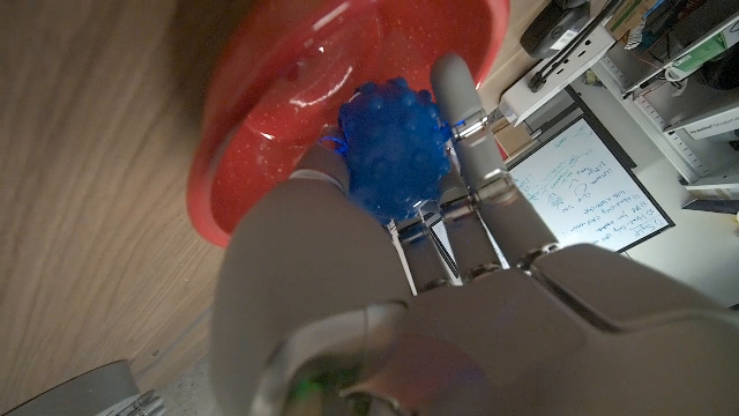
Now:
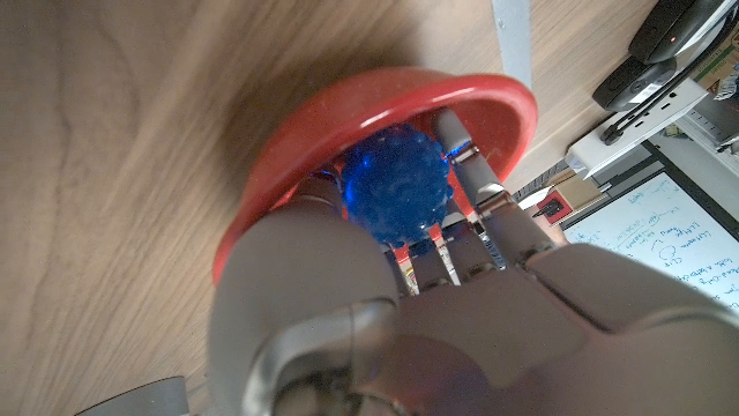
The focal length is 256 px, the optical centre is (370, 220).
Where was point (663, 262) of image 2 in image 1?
[577, 198]
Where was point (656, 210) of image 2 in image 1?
[575, 153]
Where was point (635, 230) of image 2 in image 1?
[558, 172]
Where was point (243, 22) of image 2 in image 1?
out of view
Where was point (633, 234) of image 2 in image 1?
[556, 175]
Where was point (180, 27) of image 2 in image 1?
out of view
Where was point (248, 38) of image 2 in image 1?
out of view
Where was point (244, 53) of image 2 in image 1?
out of view
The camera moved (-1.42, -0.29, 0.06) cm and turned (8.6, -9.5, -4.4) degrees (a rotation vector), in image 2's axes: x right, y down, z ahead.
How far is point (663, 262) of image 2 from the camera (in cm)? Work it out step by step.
Same point in image 1: (577, 198)
Lens distortion: small
Corrected for the turn = (577, 198) rotated by (-8.6, 9.5, 4.4) degrees = (660, 257)
Shift in y = 257 − 262 = -5 px, too small to triangulate
Depth by eye ≈ 140.0 cm
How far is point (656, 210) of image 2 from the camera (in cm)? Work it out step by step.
Same point in image 1: (575, 153)
Lens distortion: small
Corrected for the turn = (575, 153) rotated by (-8.6, 9.5, 4.4) degrees = (653, 205)
Shift in y = 205 − 210 = -5 px, too small to triangulate
Depth by eye ≈ 145.4 cm
